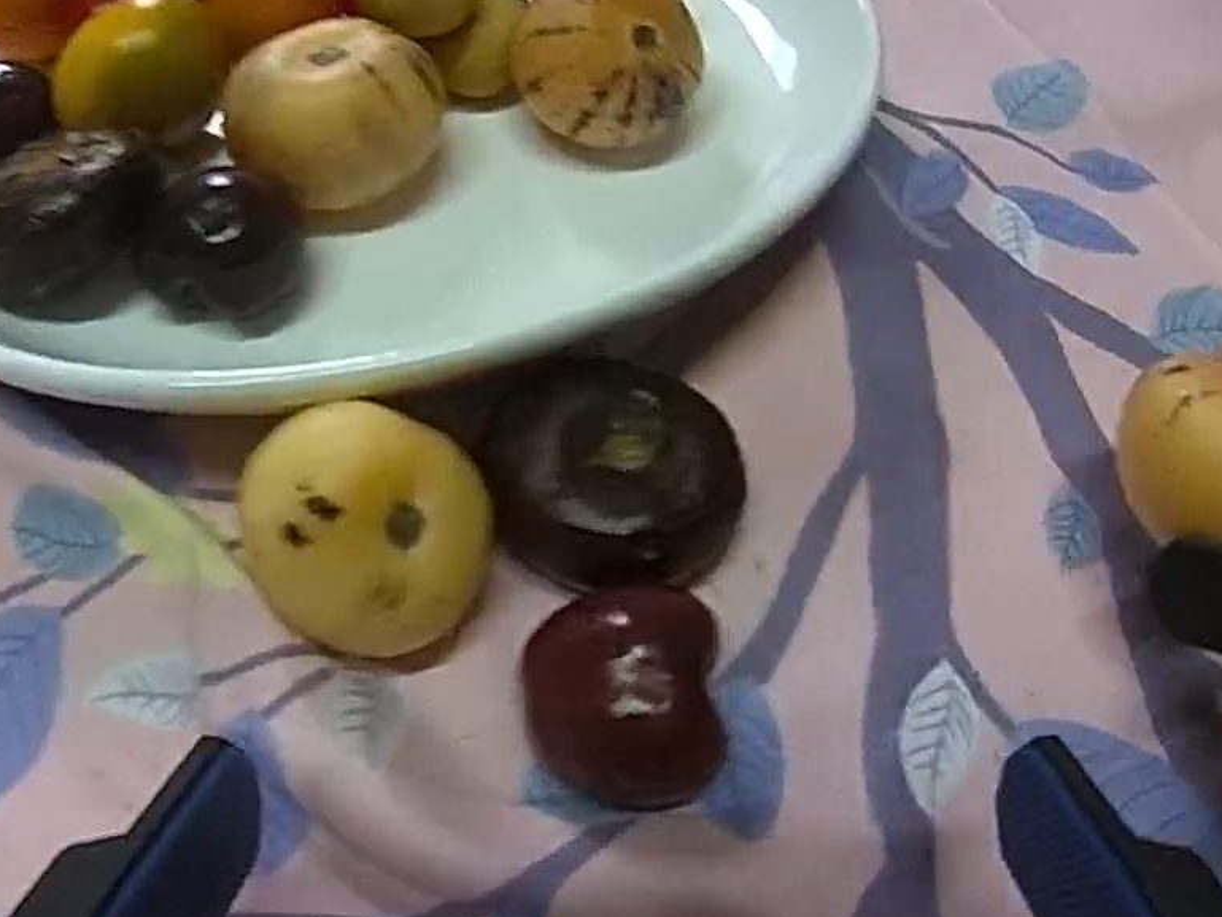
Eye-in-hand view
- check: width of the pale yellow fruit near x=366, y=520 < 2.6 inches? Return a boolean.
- True
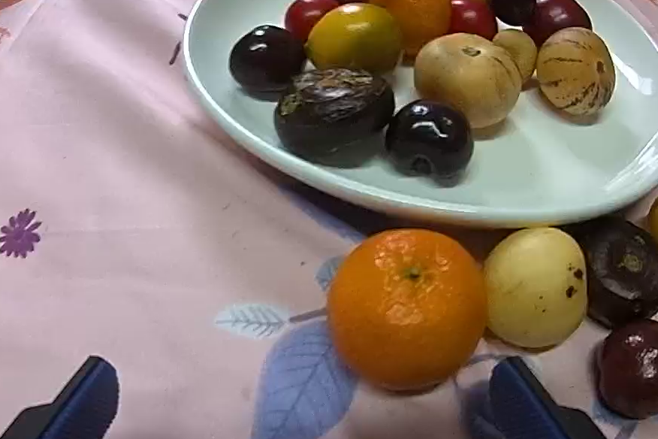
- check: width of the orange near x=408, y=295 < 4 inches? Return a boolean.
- True
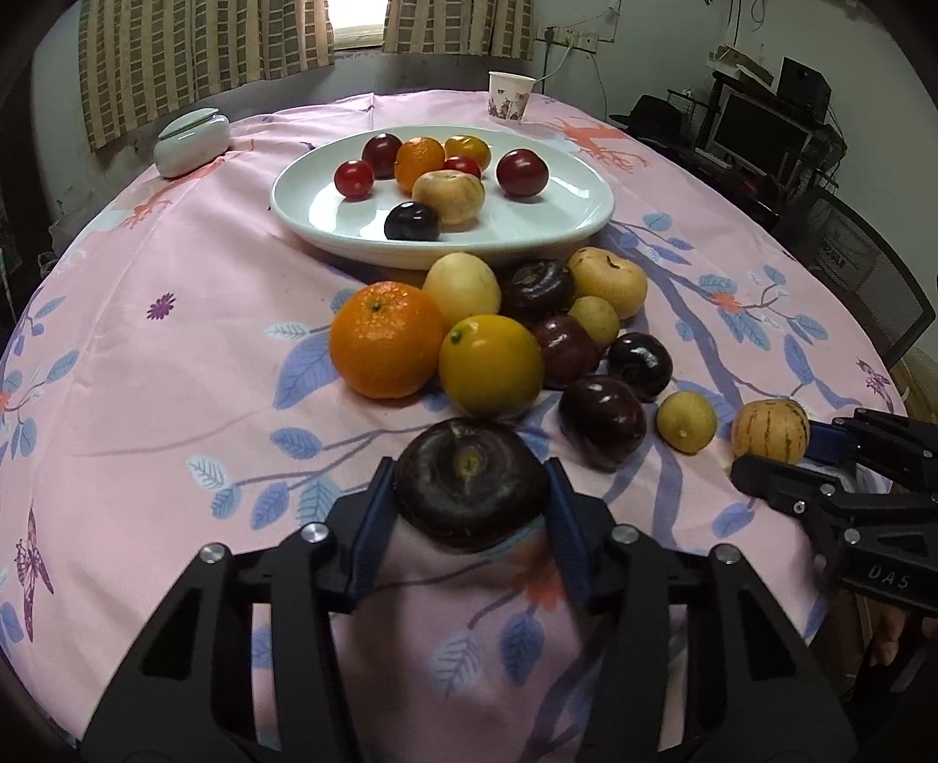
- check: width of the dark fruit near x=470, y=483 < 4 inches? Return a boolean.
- True
